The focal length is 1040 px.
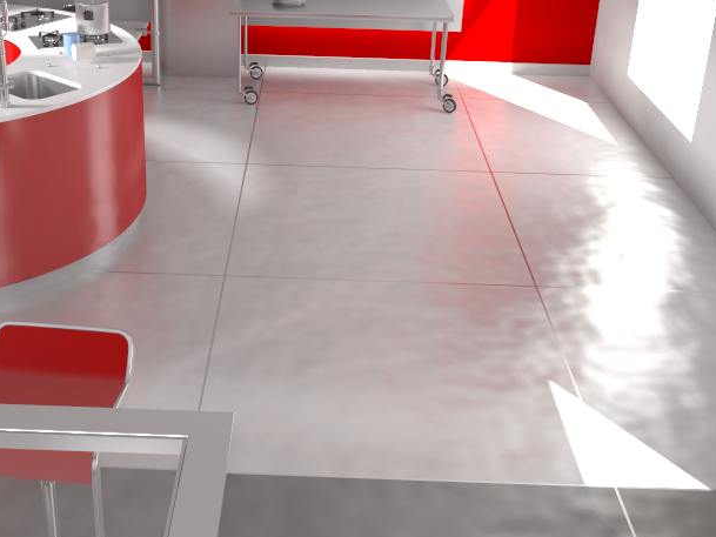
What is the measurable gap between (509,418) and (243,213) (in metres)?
2.19

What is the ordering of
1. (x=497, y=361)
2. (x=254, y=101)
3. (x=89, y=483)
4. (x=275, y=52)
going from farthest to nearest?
(x=275, y=52) > (x=254, y=101) > (x=497, y=361) > (x=89, y=483)

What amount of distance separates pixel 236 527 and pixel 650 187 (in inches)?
151

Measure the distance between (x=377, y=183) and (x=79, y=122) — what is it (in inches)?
81.5

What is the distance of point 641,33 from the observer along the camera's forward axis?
287 inches

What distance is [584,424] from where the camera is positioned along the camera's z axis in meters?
4.07

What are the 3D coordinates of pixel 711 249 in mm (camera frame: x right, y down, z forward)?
(1844, -102, 5565)

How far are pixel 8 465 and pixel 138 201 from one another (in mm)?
3375

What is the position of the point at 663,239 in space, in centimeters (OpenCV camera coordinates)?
(162, -16, 566)

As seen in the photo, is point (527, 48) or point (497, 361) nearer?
point (497, 361)

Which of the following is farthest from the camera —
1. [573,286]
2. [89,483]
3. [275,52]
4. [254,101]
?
[275,52]

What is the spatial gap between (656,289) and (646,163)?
177 cm

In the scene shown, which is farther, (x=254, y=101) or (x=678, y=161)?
(x=254, y=101)

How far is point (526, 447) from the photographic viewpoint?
3.93 m

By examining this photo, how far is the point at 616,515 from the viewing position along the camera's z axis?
11.8 ft

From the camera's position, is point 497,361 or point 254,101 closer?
point 497,361

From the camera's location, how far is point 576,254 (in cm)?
543

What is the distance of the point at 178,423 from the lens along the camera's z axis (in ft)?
7.32

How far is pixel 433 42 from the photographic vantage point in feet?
25.8

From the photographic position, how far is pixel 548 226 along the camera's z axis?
5731 millimetres

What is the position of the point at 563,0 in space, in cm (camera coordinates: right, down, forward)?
(161, -210, 816)

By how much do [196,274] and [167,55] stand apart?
3.38m

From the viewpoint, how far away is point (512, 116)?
741 cm
